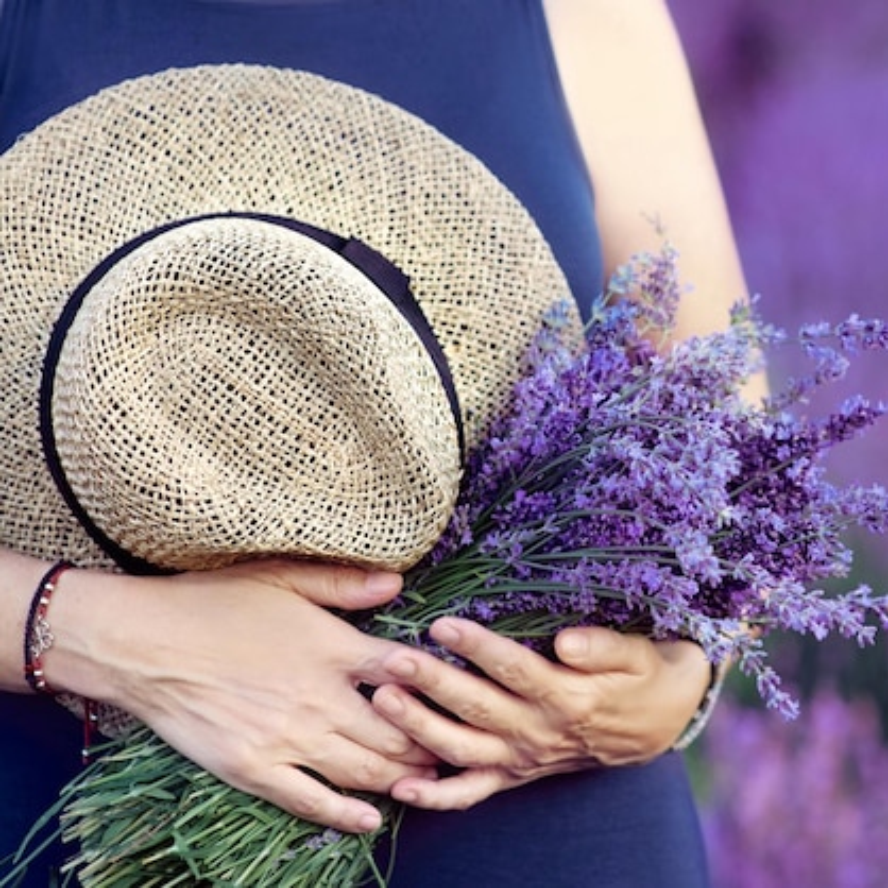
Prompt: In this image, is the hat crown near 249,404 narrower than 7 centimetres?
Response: Nope

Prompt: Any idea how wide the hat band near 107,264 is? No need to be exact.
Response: 16 centimetres

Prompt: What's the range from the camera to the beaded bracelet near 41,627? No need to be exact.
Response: 109 centimetres

